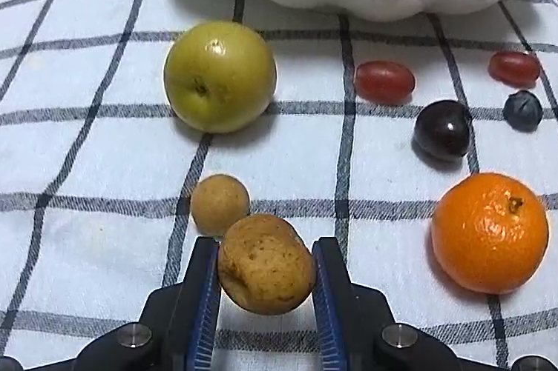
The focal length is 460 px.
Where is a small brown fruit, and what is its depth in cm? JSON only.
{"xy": [266, 263], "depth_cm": 10.2}
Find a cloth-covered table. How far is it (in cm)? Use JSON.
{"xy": [12, 150], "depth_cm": 19.3}
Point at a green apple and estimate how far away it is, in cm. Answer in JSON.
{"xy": [220, 78], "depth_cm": 17.5}
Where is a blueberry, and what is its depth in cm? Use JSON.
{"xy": [522, 109], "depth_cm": 20.1}
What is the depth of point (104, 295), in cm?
15.6
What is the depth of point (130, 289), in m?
0.158
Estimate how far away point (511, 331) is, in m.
0.145
